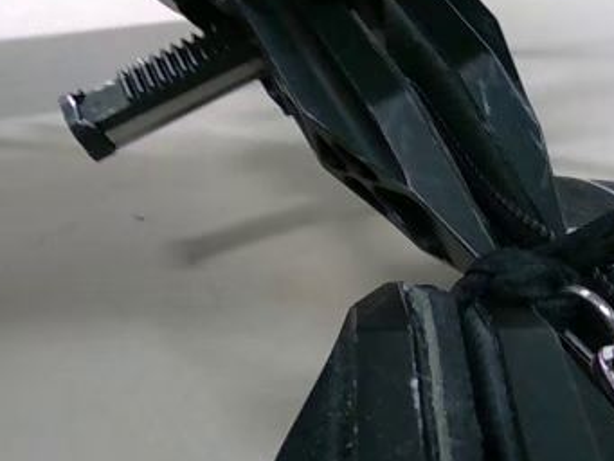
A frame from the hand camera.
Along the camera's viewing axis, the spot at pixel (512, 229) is 10 cm out.
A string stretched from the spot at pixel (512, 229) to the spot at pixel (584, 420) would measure 4 cm.
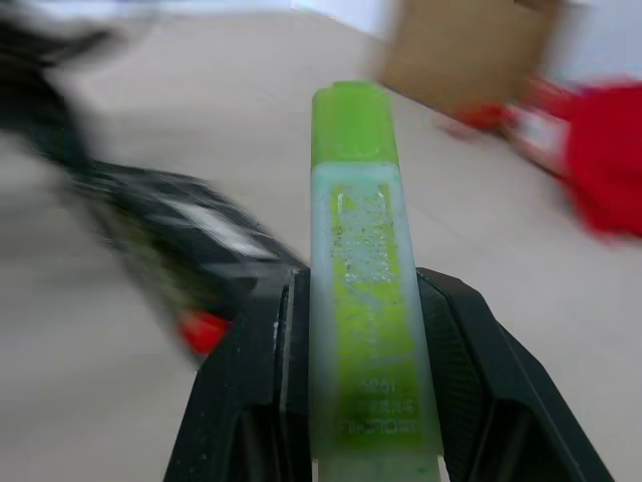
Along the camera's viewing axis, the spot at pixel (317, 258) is 9 cm out.
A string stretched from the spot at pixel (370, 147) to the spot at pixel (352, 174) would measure 1 cm.
